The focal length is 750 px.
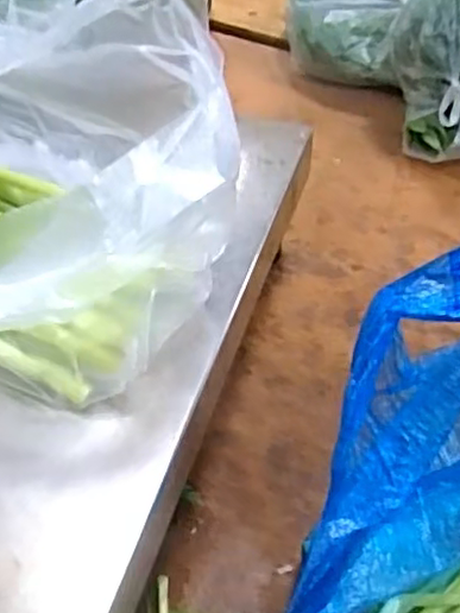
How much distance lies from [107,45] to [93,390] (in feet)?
0.726

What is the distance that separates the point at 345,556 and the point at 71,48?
0.366m

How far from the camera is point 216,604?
1.721ft

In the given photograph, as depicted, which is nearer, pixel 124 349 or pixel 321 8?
pixel 124 349

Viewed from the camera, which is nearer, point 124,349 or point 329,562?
point 329,562

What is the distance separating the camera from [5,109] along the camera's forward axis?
2.032 feet

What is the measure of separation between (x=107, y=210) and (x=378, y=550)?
23.1cm

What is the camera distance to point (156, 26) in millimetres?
469

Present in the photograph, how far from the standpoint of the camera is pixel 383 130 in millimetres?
931

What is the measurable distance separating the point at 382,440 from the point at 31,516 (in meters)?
0.198

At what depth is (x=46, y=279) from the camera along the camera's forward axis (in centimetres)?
38.4

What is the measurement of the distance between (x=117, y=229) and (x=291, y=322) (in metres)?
0.368

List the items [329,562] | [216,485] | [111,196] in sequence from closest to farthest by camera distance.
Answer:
[111,196] < [329,562] < [216,485]

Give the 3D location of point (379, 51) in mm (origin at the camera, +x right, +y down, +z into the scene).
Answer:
(186, -315, 935)

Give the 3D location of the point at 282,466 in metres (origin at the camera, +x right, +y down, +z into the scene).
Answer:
(0.042, 0.129, 0.599)

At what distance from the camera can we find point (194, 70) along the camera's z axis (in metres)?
0.444

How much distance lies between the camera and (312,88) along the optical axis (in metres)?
1.026

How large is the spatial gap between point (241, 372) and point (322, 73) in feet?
1.657

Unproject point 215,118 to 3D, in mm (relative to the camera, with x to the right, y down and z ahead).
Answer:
(-7, -99, 404)

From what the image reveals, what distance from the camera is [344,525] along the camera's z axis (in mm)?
402

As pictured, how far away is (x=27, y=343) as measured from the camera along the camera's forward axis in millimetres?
479

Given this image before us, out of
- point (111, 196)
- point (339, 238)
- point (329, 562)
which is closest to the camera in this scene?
point (111, 196)

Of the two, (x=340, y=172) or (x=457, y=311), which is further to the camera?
(x=340, y=172)
